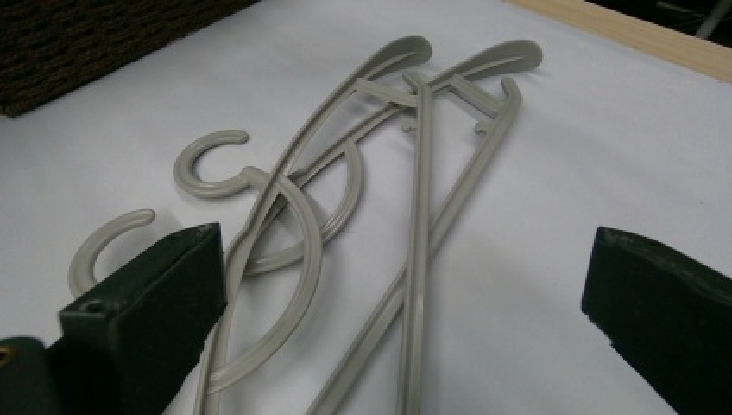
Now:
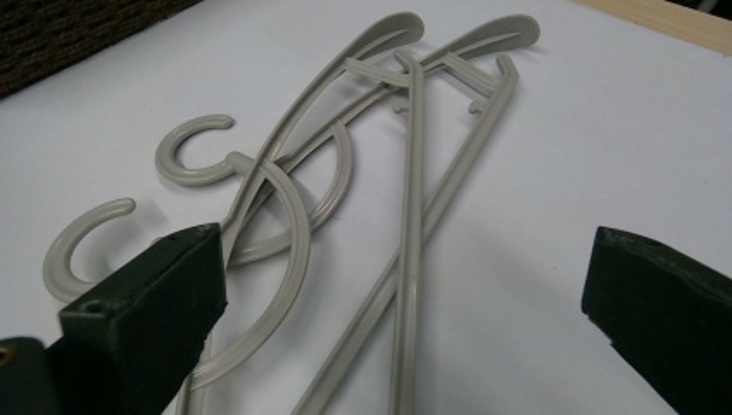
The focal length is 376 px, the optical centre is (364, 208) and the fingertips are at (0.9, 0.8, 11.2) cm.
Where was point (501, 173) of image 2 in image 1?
[505, 191]
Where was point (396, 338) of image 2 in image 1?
[403, 349]
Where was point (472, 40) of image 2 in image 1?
[477, 63]
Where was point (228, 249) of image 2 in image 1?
[244, 259]
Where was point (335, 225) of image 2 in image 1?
[346, 239]
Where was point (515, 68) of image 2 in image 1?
[518, 90]
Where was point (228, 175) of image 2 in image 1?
[243, 189]
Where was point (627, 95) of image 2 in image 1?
[627, 118]
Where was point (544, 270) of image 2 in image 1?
[546, 285]
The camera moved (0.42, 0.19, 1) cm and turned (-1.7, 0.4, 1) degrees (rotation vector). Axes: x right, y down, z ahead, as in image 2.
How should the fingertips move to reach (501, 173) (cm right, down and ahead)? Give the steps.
Match in image 1: (505, 191)
Lens distortion: small
Corrected for the turn = (505, 191) rotated by (1.7, -0.4, -1) degrees = (502, 177)
Shift in y = 177 - 173 = 4 px, too small to triangulate
Depth by eye: about 23.2 cm
Right of the camera = (x - centre x) * depth / focal length = (501 - 364) * 23.2 / 376 = 8.5 cm
Down from the camera = (y - centre y) * depth / focal length = (173 - 208) * 23.2 / 376 = -2.2 cm
Offset = (right, down, depth) - fingertips = (8.5, -2.2, 23.2) - (0.9, 0.8, 11.2) = (7.6, -3.0, 12.0) cm
Between the fingers? no
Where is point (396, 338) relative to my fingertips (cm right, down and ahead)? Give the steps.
Match in image 1: (403, 349)
Lens distortion: small
Corrected for the turn = (403, 349) rotated by (1.7, -0.4, -1) degrees = (402, 336)
Shift in x = 402 - 396 = 6 px, too small to triangulate
Depth by eye: about 17.7 cm
Right of the camera = (x - centre x) * depth / focal length = (396 - 364) * 17.7 / 376 = 1.5 cm
Down from the camera = (y - centre y) * depth / focal length = (338 - 208) * 17.7 / 376 = 6.1 cm
Offset = (right, down, depth) - fingertips = (1.5, 6.1, 17.7) - (0.9, 0.8, 11.2) = (0.6, 5.3, 6.5) cm
Between the fingers? no
